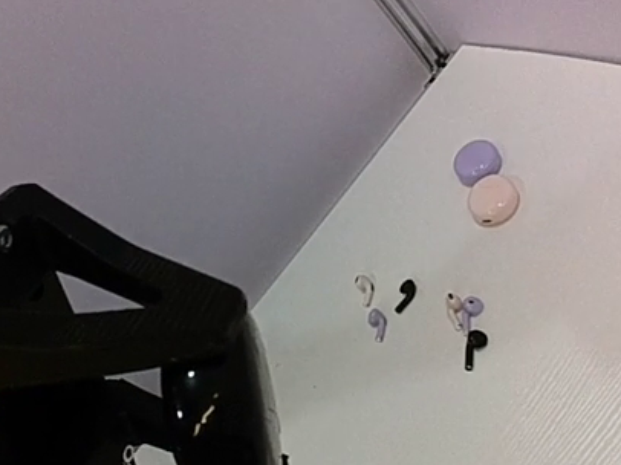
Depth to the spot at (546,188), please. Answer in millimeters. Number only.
443
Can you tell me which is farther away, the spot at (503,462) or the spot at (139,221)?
spot at (139,221)
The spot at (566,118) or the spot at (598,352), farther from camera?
spot at (566,118)
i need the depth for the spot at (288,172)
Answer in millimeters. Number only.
672
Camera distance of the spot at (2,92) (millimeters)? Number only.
471
